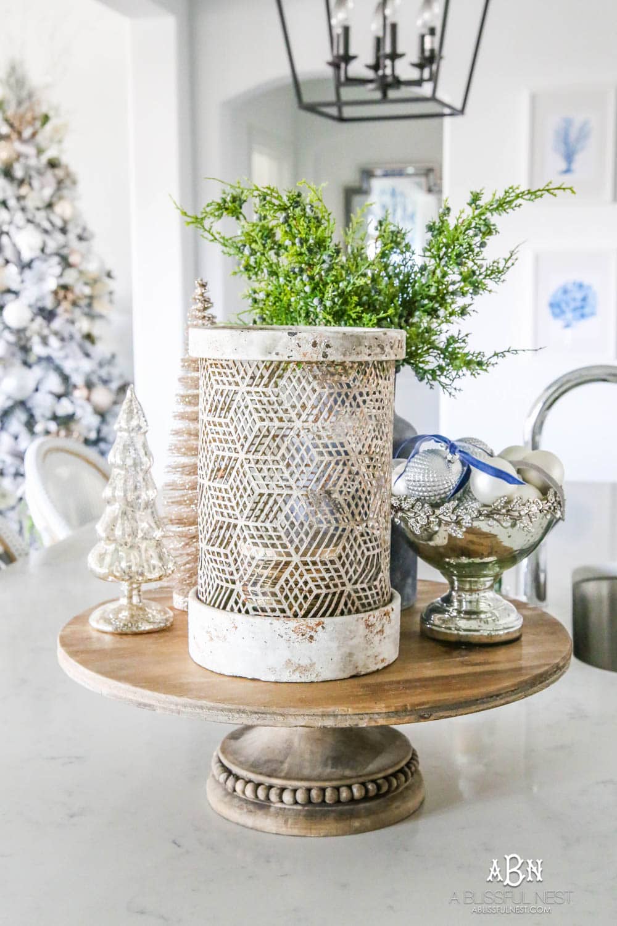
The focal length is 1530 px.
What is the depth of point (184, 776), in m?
1.45
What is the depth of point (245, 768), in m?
1.35
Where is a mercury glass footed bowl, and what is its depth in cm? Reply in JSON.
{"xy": [476, 557], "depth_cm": 141.8}
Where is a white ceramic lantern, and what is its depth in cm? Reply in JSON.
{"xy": [294, 501], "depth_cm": 128.0}
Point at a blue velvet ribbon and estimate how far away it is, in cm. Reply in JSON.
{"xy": [461, 457], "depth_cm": 138.5}
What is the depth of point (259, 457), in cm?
127.9
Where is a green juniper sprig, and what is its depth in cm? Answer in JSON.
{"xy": [366, 272], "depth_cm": 150.5}
